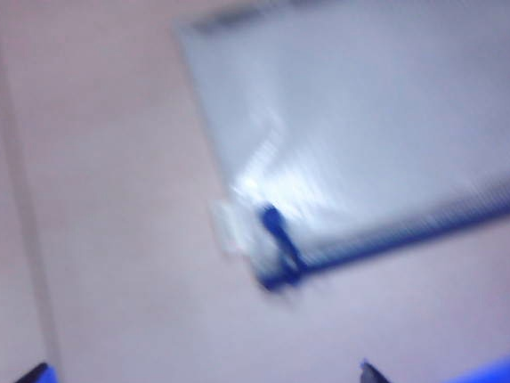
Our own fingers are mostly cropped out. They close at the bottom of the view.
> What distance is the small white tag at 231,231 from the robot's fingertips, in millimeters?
197 millimetres
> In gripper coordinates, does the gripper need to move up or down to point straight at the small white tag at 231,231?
down
